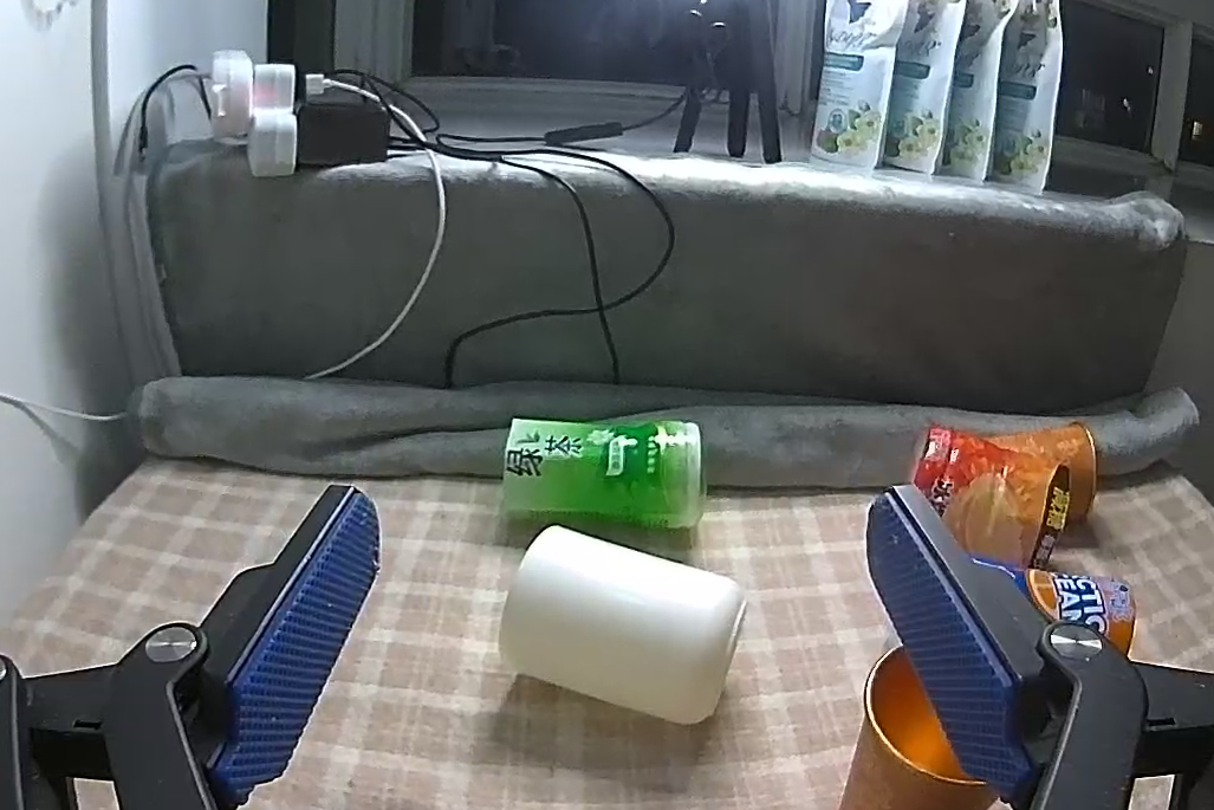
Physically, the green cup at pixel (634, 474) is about 112 mm in length.
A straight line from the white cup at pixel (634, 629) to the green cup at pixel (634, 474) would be 133 mm long.
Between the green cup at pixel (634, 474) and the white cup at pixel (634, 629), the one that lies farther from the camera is the green cup.
